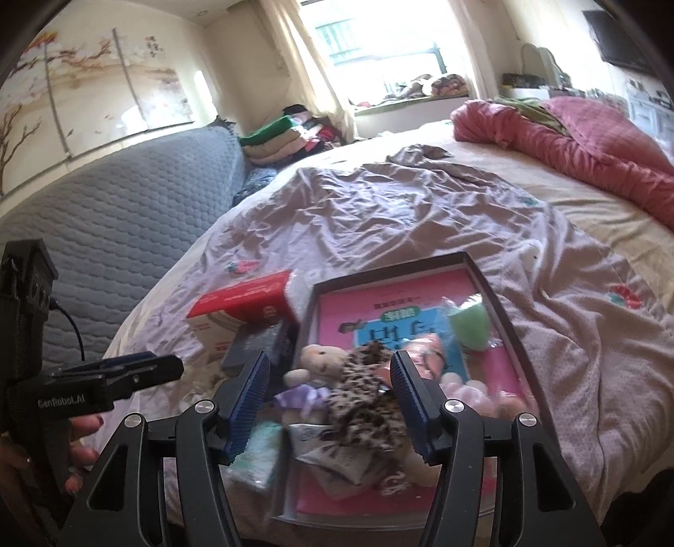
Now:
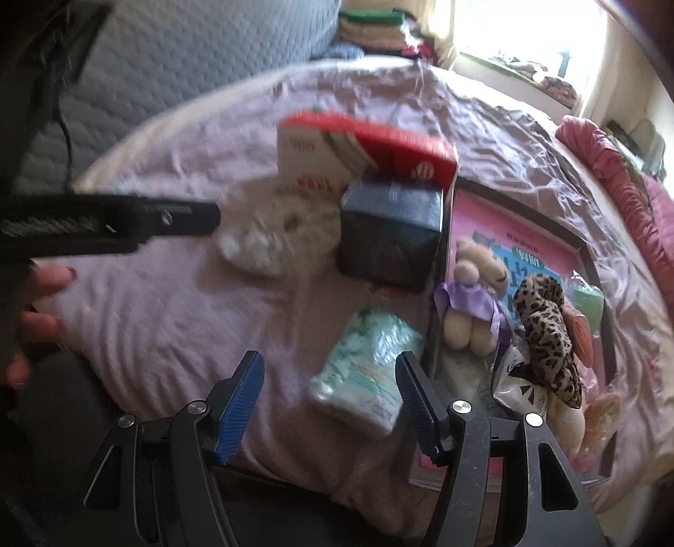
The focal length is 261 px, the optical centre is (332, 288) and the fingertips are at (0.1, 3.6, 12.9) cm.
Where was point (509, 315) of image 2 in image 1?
[329, 394]
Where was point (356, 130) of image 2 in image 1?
[225, 304]
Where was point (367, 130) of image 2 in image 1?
[231, 300]
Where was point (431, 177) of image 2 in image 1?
[276, 312]
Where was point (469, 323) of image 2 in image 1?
[295, 413]
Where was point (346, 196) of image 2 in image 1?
[225, 358]
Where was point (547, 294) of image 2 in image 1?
[368, 359]
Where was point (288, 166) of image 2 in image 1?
[205, 341]
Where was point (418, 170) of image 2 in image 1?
[265, 312]
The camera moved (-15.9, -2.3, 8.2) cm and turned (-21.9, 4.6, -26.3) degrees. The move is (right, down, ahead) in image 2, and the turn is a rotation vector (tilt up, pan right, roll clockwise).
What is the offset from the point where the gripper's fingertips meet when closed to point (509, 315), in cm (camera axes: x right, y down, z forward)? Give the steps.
Same point in image 1: (329, 394)
Lens distortion: too large to triangulate
Depth ≈ 14.4 cm
Right of the camera ≈ 11.8 cm
Down from the camera ≈ 1.8 cm
From the fingertips = (right, down, depth) − fingertips = (11.8, 1.8, 14.4) − (0.1, 3.6, 12.9) = (11.7, -1.8, 1.5) cm
Would the fingertips close on that exact spot? no
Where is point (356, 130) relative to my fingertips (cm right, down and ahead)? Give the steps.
Same point in image 1: (225, 304)
Lens distortion: too large to triangulate
Depth ≈ 20.9 cm
Right of the camera ≈ 2.2 cm
Down from the camera ≈ -14.7 cm
From the fingertips = (right, down, depth) − fingertips = (2.2, -14.7, 20.9) − (0.1, 3.6, 12.9) = (2.1, -18.3, 8.0) cm
Would the fingertips close on that exact spot? no
